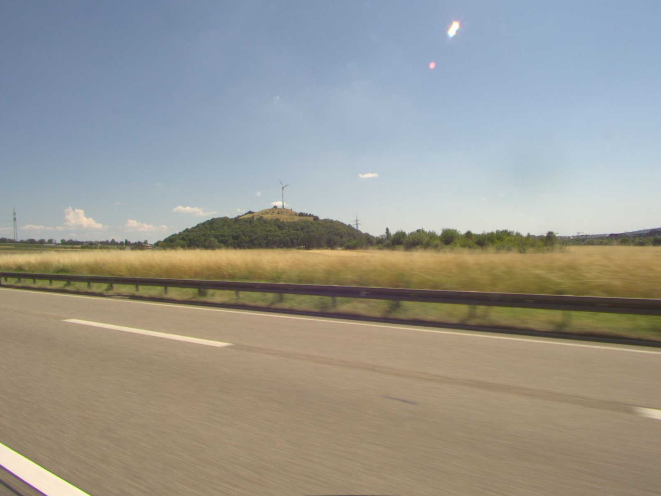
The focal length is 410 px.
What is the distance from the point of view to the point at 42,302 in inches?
583

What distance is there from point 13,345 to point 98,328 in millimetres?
1899

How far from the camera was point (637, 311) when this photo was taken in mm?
7376

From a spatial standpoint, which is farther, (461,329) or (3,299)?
(3,299)

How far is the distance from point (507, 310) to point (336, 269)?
7522 millimetres

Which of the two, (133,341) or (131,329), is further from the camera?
(131,329)

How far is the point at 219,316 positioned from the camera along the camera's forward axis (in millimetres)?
11172

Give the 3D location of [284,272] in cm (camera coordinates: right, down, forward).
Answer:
(-194, 101, 1742)

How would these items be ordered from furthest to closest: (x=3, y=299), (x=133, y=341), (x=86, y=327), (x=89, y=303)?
(x=3, y=299)
(x=89, y=303)
(x=86, y=327)
(x=133, y=341)

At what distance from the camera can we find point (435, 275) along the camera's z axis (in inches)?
529

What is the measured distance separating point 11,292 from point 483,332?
21.1 meters

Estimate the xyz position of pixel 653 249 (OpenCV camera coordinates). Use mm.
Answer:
(11086, 56, 13392)

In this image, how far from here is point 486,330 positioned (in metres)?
8.65

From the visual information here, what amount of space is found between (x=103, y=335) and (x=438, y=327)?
7.10 meters

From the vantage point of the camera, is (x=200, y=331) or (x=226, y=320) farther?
(x=226, y=320)

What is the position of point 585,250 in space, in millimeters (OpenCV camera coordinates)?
(8262, 83, 12768)

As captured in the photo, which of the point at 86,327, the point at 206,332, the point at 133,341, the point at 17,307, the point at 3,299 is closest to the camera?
the point at 133,341

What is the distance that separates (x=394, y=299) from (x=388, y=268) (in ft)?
14.1

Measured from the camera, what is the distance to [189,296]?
1526 centimetres

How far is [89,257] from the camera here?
2585 cm

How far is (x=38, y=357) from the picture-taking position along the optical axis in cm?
652

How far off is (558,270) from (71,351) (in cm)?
1212

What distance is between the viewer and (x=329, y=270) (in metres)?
15.7
